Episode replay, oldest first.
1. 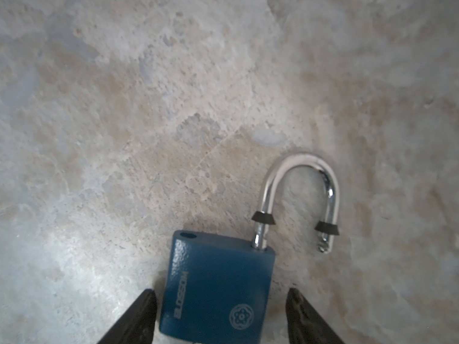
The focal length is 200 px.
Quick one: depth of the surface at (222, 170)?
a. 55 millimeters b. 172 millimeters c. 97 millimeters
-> c.
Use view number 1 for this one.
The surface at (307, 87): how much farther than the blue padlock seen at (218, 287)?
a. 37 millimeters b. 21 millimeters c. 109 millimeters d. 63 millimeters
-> b.
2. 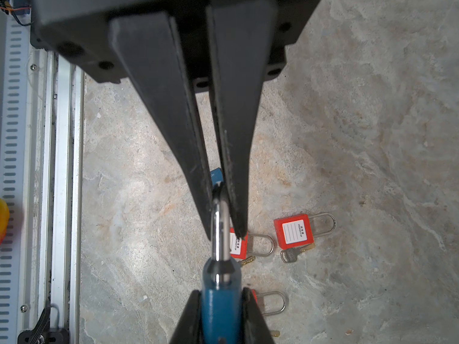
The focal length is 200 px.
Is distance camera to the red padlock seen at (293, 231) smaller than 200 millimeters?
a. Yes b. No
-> b.
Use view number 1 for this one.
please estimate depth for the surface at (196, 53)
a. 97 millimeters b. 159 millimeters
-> a.
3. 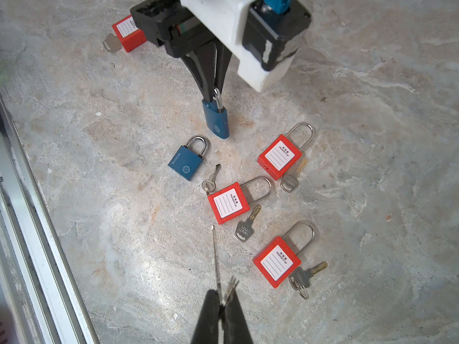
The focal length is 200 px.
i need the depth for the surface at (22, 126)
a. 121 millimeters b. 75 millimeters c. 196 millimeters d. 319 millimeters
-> d.
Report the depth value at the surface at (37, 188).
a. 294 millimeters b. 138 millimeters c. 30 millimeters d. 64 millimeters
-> a.
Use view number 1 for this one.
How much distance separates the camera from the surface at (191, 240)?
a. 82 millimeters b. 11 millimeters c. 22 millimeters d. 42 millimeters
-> a.
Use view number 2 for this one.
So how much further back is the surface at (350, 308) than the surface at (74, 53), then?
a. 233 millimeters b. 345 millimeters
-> a.
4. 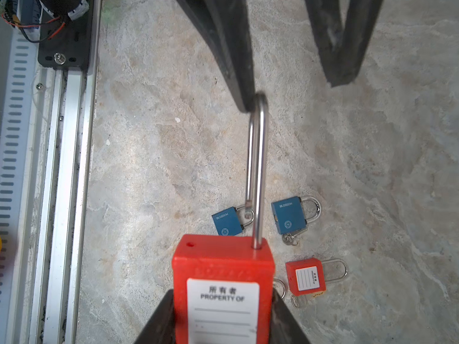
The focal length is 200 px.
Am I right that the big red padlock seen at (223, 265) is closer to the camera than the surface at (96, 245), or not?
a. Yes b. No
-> a.
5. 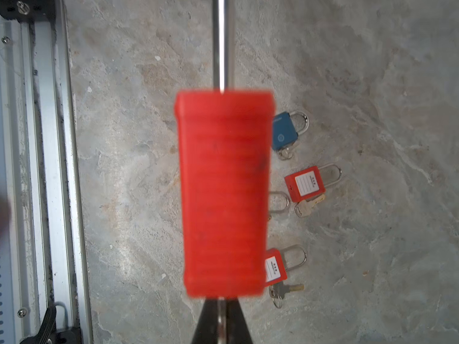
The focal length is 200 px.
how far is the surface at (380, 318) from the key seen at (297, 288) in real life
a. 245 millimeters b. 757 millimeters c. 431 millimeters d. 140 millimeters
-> d.
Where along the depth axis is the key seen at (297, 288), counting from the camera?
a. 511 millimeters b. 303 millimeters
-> b.
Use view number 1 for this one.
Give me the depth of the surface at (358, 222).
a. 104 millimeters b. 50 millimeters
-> a.
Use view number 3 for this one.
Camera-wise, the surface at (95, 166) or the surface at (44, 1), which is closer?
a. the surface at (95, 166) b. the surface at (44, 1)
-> a.
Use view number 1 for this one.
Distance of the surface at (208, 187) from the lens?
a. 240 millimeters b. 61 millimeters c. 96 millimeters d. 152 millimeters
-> c.
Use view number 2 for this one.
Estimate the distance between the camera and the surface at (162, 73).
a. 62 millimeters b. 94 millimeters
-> a.
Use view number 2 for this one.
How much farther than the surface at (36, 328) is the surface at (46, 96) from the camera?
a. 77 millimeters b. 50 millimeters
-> b.
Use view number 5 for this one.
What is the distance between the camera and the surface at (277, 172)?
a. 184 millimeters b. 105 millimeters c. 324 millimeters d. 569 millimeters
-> c.
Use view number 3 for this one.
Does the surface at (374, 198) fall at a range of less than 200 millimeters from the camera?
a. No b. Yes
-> a.
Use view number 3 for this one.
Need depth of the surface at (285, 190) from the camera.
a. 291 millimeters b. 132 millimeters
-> a.
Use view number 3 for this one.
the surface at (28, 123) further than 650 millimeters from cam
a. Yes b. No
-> b.
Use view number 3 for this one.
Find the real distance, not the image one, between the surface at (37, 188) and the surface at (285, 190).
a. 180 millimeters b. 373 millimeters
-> b.
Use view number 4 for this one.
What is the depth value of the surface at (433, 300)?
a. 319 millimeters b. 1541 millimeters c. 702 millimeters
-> a.
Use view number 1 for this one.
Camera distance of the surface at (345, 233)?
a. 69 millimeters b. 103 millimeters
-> b.
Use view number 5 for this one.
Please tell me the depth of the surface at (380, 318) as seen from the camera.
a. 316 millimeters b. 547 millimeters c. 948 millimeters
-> a.
